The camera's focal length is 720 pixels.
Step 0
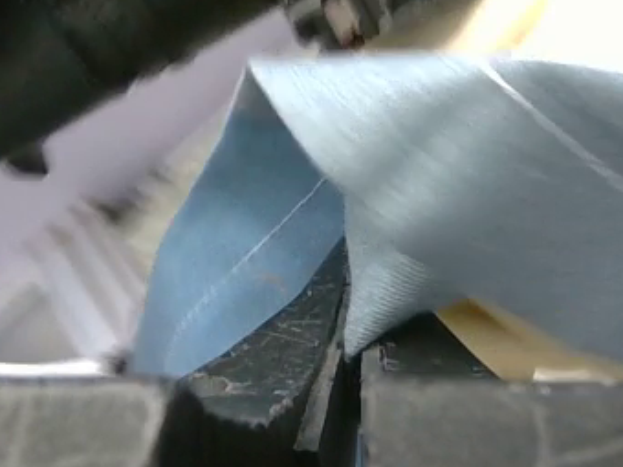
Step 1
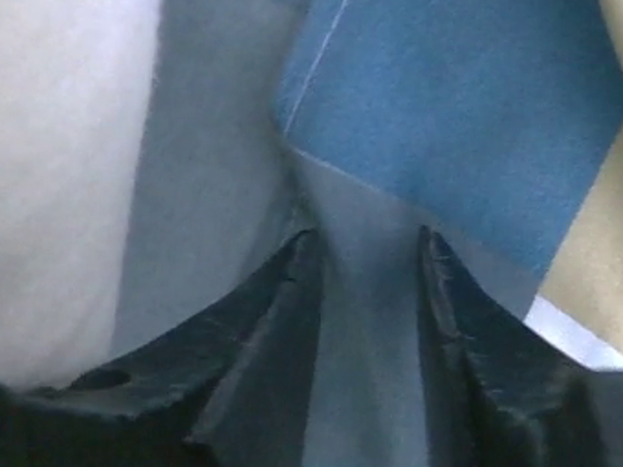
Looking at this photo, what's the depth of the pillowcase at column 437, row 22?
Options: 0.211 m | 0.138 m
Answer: 0.138 m
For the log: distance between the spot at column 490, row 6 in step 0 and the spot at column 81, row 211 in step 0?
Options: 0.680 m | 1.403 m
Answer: 0.680 m
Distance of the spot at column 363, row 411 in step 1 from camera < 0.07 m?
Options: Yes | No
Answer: No
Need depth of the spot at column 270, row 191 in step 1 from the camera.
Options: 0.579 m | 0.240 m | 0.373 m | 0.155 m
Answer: 0.155 m
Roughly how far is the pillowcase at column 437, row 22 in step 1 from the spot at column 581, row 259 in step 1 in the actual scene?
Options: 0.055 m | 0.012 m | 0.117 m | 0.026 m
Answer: 0.055 m
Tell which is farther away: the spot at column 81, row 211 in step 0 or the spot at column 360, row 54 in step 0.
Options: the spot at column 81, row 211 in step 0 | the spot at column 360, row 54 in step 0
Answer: the spot at column 81, row 211 in step 0
